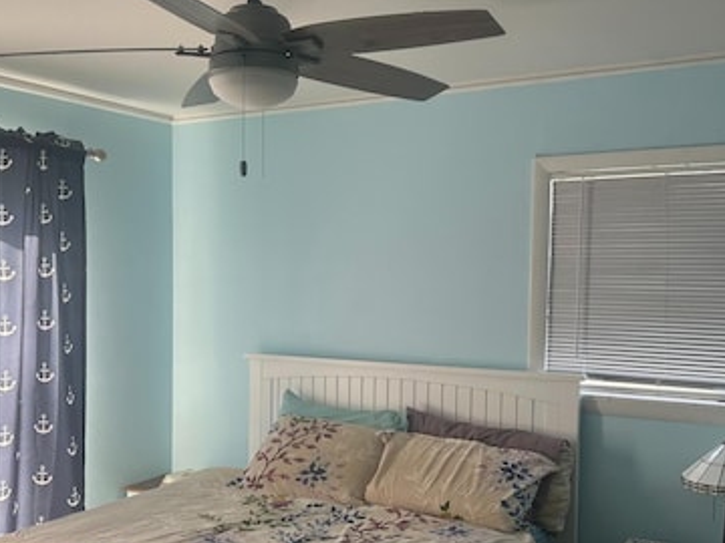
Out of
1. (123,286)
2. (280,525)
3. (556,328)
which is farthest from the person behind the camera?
(123,286)

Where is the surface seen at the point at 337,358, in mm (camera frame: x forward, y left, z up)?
(4286, 120, -413)

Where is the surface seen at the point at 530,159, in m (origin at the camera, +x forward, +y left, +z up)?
(3.87, -0.69, 0.46)

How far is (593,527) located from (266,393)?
1655 millimetres

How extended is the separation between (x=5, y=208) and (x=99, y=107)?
870 millimetres

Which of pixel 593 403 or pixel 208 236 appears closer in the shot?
pixel 593 403

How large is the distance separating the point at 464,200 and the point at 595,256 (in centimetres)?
61

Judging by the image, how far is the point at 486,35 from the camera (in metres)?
2.21

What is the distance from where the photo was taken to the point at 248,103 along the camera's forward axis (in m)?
2.47

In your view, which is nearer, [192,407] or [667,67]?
[667,67]

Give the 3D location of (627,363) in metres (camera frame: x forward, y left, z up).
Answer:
(3.70, -1.05, -0.37)

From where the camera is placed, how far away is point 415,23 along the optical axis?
85.2 inches

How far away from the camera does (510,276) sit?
3.90 m

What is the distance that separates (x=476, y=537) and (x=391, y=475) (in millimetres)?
500

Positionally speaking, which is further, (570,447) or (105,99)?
(105,99)

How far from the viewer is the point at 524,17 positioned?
3051 mm

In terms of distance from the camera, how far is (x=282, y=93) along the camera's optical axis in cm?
239

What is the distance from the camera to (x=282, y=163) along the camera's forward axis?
4.50 metres

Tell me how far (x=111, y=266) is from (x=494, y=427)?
79.8 inches

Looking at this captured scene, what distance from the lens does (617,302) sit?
3.71 meters

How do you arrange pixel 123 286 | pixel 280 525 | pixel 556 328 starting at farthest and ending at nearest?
pixel 123 286
pixel 556 328
pixel 280 525

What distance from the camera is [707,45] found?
3.39 metres

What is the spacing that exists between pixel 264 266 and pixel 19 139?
4.32 feet
